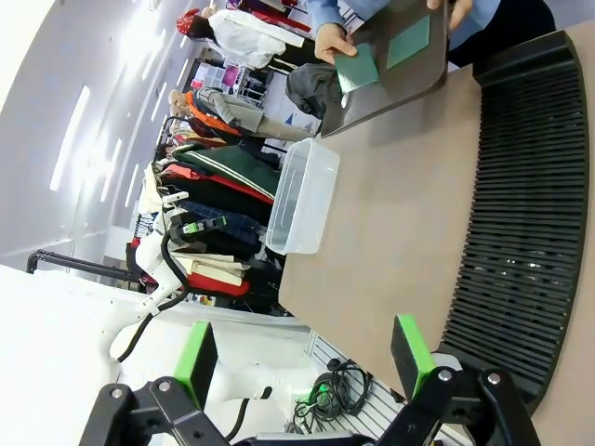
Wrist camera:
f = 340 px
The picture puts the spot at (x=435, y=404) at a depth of 92 millimeters.
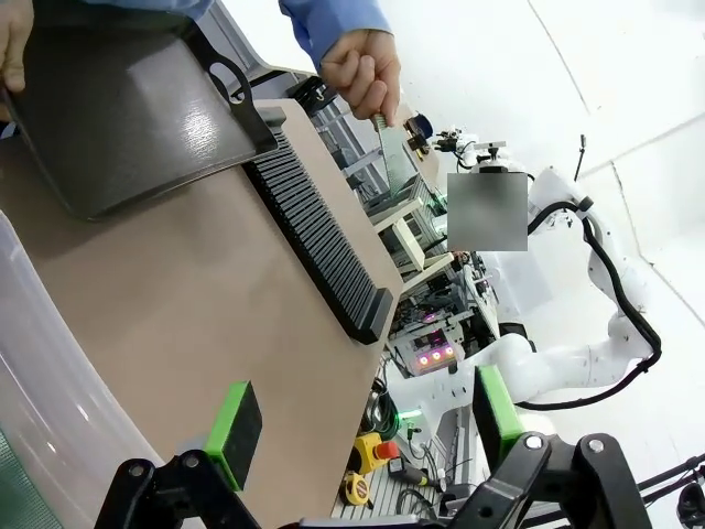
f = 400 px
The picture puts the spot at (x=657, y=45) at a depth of 2746 millimeters.
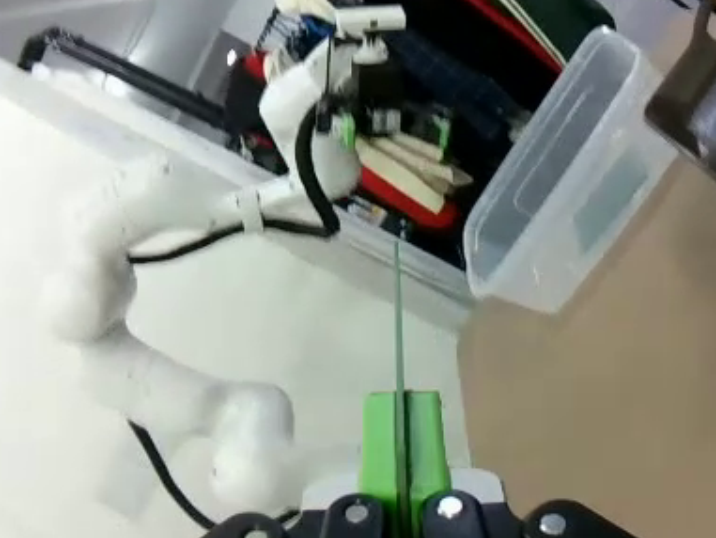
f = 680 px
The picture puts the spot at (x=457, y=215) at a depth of 2140 millimeters.
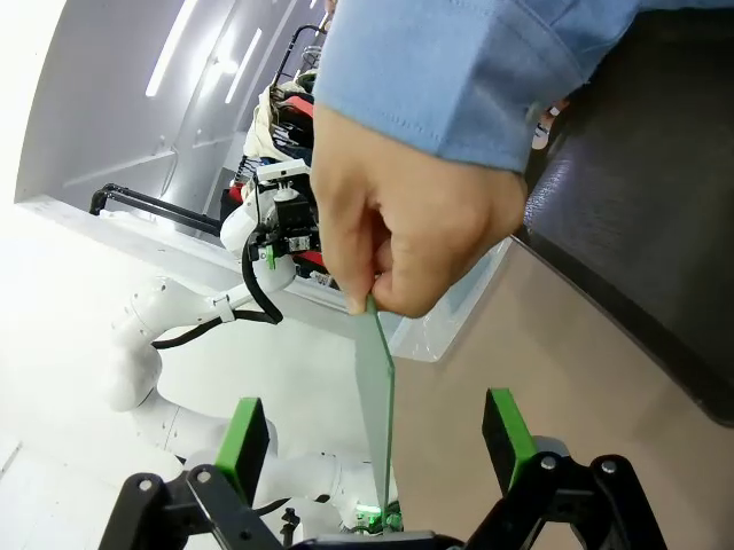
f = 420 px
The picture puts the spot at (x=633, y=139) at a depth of 316 millimeters.
